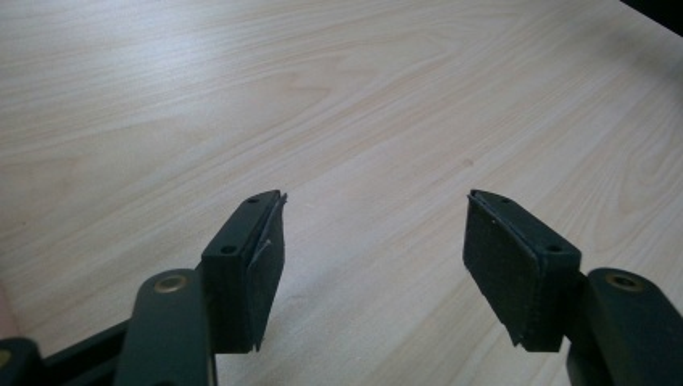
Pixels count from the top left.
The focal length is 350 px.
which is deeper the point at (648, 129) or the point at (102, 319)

The point at (648, 129)

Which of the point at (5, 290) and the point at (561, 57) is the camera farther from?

The point at (561, 57)

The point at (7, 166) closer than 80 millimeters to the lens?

No

